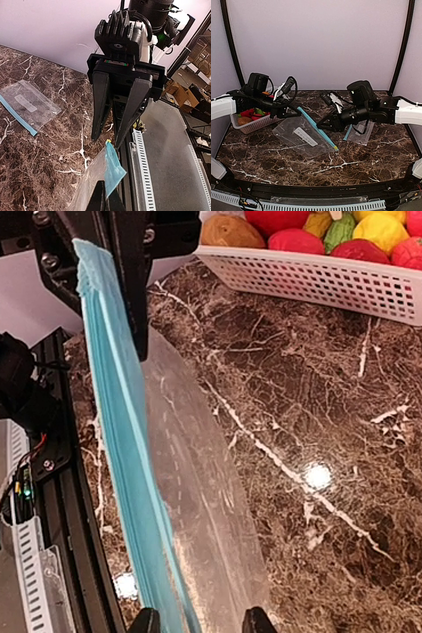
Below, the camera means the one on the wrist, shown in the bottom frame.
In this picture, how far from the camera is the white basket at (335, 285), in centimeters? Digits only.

37.9

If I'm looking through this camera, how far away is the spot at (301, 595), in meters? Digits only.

0.293

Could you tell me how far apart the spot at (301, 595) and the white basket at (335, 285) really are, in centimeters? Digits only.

30.1

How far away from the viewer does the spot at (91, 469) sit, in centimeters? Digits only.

45.2

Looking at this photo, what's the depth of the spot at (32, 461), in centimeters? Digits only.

48.9

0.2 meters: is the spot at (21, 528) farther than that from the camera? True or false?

true

